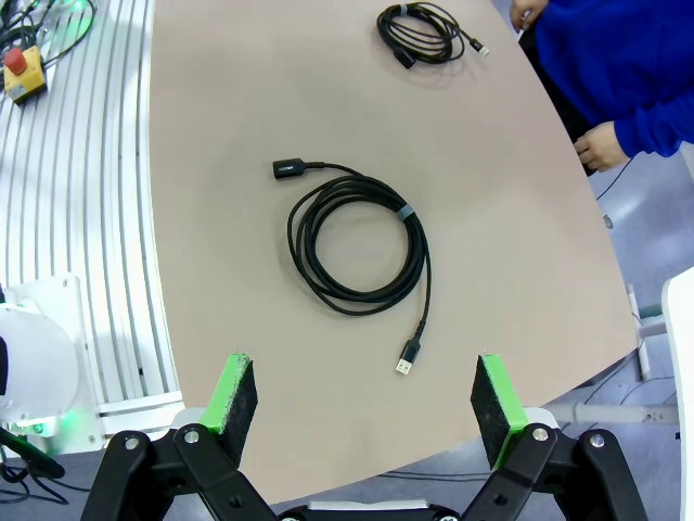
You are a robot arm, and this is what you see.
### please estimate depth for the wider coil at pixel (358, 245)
I'd estimate 0.409 m.

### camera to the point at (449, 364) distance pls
Depth: 0.399 m.

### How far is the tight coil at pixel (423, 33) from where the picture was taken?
0.516 m.

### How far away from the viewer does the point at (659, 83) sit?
The depth is 0.493 m.

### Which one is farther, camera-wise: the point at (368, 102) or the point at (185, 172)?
The point at (368, 102), by depth.

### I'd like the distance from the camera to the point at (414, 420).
Estimated at 0.375 m.

